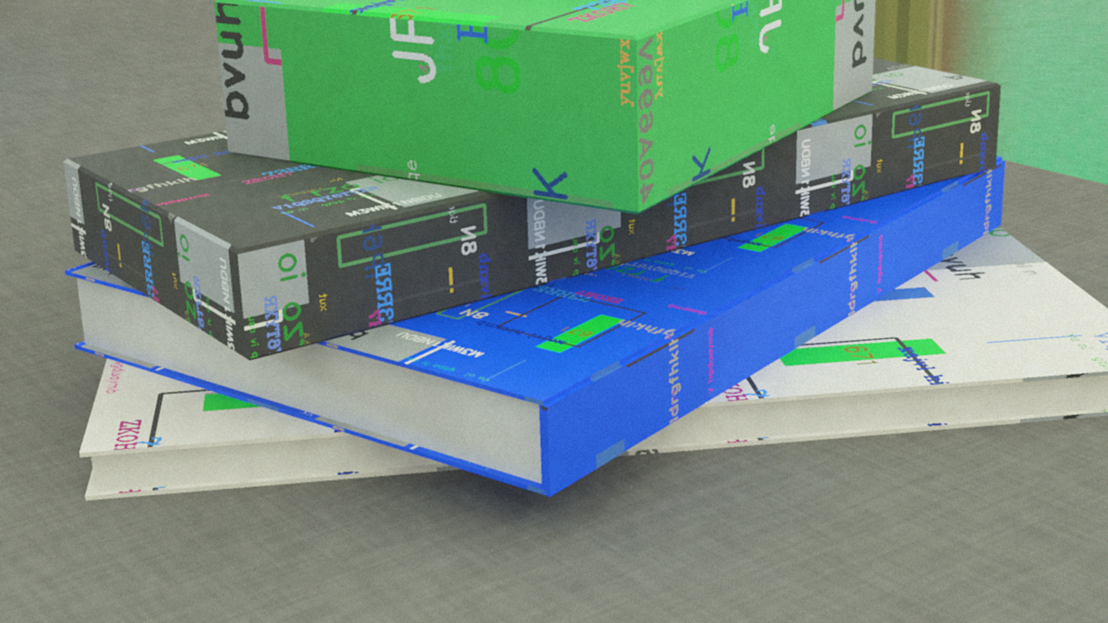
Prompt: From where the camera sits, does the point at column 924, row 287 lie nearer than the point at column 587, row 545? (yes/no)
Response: no

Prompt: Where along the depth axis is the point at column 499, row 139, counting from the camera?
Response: ~36.6 cm

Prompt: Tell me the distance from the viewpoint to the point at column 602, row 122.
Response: ~35.1 cm

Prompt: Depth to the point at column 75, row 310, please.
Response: ~47.2 cm

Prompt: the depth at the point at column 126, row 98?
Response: ~72.3 cm

